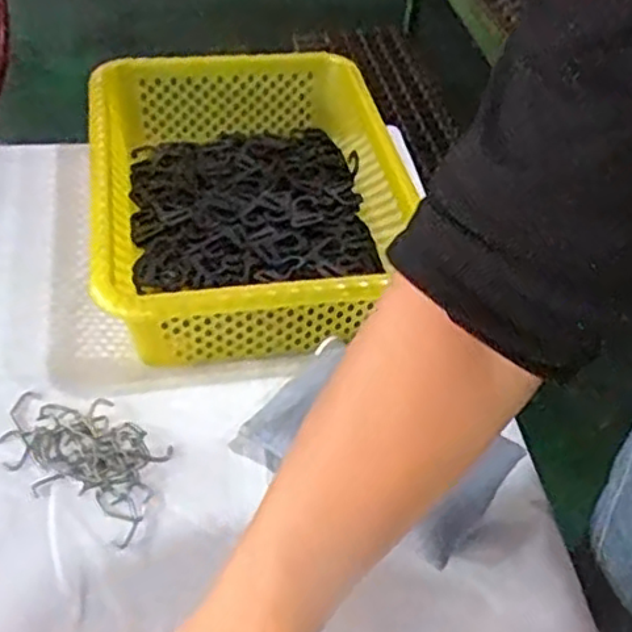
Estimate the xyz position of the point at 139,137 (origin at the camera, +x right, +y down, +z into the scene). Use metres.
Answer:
(-0.176, -0.178, 0.800)

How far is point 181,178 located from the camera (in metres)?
0.752

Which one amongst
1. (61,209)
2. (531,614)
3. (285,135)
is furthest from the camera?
(285,135)

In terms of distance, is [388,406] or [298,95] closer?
[388,406]

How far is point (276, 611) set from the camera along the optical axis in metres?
0.311

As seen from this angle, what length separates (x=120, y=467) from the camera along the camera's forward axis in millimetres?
531

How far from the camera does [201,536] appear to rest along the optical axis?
0.499 metres

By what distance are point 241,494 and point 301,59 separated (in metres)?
0.461

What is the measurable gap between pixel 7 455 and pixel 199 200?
29.2 centimetres

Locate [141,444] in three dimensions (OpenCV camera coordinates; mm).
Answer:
(-121, 90, 544)

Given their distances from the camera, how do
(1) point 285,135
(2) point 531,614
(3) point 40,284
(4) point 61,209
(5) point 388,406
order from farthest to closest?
(1) point 285,135 → (4) point 61,209 → (3) point 40,284 → (2) point 531,614 → (5) point 388,406

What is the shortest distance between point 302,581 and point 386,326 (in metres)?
0.108

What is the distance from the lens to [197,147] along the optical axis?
799 millimetres

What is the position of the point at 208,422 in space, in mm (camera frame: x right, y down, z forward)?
(-77, 77, 563)

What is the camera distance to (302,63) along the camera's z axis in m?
0.793

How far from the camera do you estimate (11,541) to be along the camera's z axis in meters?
0.487

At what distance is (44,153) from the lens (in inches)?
31.26

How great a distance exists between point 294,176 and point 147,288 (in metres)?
0.188

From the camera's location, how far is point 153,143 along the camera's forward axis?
2.632 feet

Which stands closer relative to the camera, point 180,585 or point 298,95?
point 180,585

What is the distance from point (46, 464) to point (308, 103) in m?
0.458
